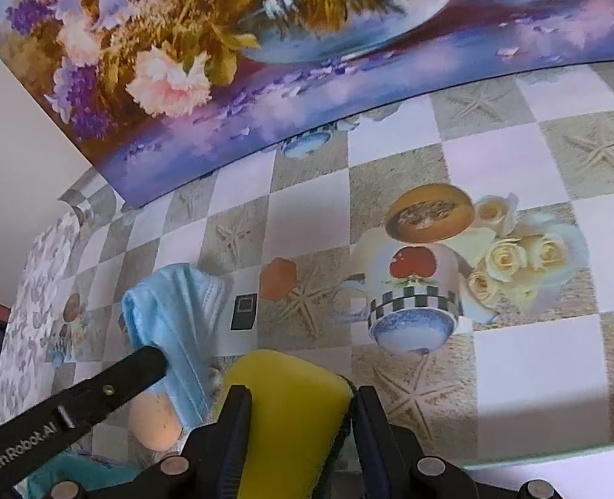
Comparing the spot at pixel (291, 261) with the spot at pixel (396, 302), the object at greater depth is the spot at pixel (291, 261).
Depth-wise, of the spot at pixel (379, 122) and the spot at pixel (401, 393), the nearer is the spot at pixel (401, 393).
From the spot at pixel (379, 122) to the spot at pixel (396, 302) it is 14.1 cm.
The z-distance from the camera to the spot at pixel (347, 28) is 22.7 cm.
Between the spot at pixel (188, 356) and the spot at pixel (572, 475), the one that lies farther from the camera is the spot at pixel (188, 356).
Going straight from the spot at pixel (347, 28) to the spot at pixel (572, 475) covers 28.8 cm.
